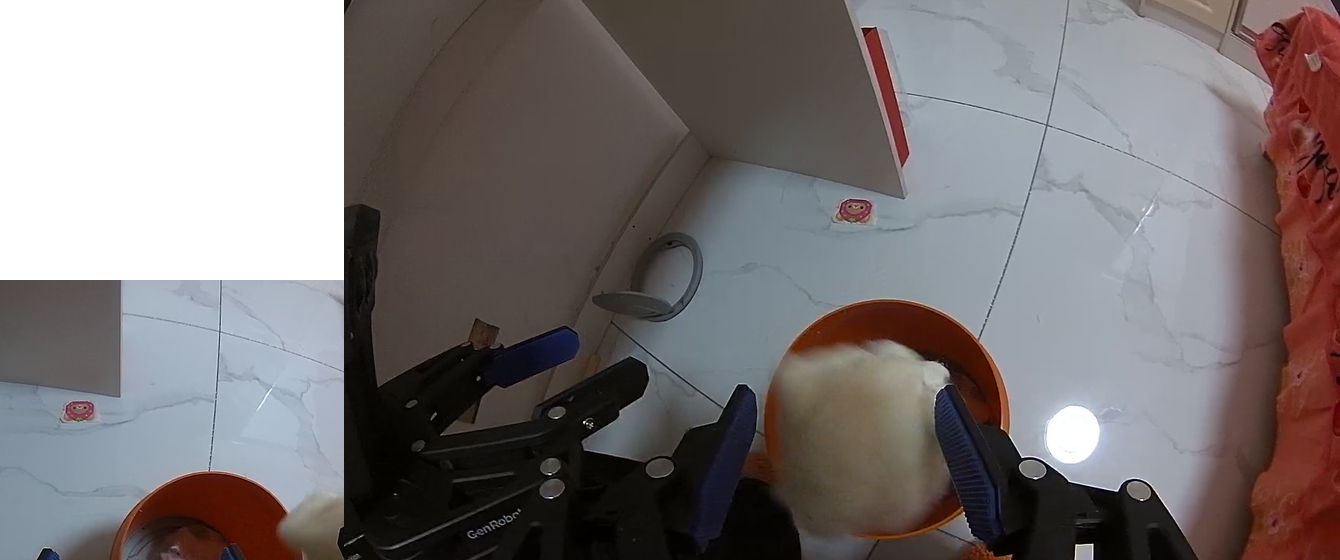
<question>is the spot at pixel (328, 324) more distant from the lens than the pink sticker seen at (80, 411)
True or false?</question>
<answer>True.</answer>
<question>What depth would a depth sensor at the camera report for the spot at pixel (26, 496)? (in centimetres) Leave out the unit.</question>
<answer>57.5</answer>
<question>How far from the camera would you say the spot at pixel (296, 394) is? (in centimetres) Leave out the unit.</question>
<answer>81.6</answer>
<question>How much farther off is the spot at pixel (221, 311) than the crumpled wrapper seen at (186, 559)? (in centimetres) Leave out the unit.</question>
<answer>44.2</answer>
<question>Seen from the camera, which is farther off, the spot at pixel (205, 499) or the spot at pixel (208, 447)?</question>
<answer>spot at pixel (208, 447)</answer>
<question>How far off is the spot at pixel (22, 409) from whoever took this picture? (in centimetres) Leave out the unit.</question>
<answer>67.7</answer>
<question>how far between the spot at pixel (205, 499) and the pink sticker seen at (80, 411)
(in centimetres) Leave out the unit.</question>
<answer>37.7</answer>
